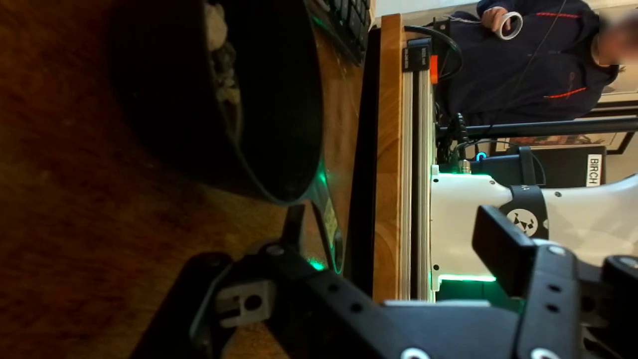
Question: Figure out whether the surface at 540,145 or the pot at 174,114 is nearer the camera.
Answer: pot at 174,114

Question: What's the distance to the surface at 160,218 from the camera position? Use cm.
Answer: 12.2

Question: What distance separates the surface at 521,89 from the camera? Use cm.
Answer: 128.5

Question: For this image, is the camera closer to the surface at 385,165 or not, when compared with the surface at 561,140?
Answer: yes

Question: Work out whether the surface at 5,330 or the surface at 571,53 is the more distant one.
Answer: surface at 571,53

